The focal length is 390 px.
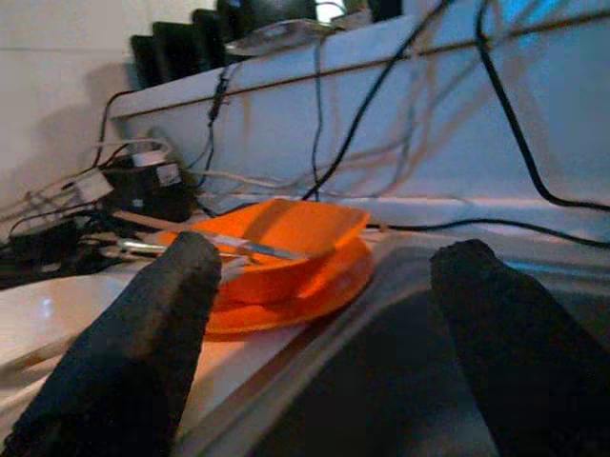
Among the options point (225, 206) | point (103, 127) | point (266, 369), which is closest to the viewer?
point (266, 369)

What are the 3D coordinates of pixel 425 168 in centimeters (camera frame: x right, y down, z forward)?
(14.4, -6.6, 44.9)

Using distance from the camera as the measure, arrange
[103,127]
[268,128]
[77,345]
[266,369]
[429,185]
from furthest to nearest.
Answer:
[103,127]
[268,128]
[429,185]
[266,369]
[77,345]

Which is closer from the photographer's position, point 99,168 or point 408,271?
point 408,271

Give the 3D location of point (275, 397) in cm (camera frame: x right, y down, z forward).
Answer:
(-1.7, 11.1, 24.7)

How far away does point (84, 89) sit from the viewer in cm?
75.9

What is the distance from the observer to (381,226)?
1.576 ft

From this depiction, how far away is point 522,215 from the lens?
0.390 metres

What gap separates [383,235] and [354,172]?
9.7 centimetres

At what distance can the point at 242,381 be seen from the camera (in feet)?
0.874

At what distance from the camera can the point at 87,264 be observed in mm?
507

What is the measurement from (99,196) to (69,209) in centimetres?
14.6

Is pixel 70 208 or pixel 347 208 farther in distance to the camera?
pixel 70 208

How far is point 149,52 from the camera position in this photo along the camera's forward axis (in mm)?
743

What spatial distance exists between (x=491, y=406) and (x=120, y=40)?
94.9cm

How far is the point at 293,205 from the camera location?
1.482 ft

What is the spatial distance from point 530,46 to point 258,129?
1.193 ft

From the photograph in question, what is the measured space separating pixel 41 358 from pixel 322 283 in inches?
8.72

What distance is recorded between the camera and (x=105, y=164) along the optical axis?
68.2cm

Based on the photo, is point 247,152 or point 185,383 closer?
point 185,383

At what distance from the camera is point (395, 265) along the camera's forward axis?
39.1 centimetres

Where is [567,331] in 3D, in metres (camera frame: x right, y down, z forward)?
(0.046, 0.018, 0.066)

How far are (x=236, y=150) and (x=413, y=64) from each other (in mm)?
320
